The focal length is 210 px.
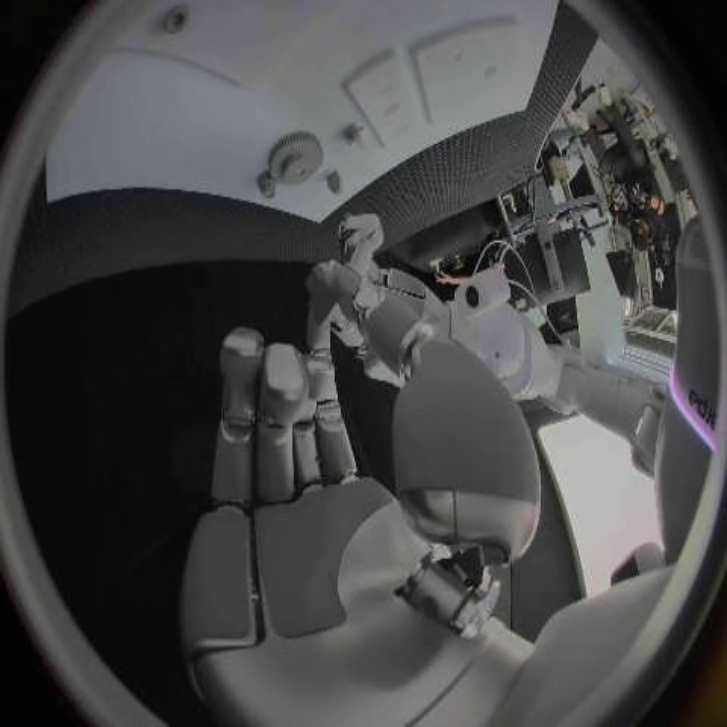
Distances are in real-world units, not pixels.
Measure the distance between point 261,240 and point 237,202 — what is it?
0.117m

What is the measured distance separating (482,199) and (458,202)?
0.096 m

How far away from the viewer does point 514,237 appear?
0.887 meters

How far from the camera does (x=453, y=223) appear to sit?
1179 millimetres

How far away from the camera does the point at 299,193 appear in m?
0.243

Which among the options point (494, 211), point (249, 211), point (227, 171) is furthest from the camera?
point (494, 211)

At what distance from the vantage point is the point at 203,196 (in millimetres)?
157

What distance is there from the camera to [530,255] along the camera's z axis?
0.822 meters

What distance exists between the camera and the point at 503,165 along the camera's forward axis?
0.987 ft

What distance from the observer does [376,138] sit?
0.635 feet

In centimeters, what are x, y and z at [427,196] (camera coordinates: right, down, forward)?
(16.3, -31.2, 39.8)

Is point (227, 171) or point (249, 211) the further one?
point (249, 211)

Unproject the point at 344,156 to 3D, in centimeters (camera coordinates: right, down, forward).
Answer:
(-1.7, -21.2, 21.0)

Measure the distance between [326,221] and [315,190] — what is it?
112 mm

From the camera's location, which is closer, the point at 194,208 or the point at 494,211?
the point at 194,208

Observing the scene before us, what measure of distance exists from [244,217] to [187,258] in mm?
108

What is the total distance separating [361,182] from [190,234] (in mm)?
260

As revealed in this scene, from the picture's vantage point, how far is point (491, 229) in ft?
3.580

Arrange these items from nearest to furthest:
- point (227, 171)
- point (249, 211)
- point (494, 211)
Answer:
1. point (227, 171)
2. point (249, 211)
3. point (494, 211)

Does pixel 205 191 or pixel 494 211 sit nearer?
pixel 205 191

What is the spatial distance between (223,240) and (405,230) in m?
0.532

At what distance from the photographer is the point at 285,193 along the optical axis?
23.0 cm

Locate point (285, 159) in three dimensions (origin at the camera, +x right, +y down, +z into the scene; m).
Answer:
(-0.076, -0.171, 0.165)
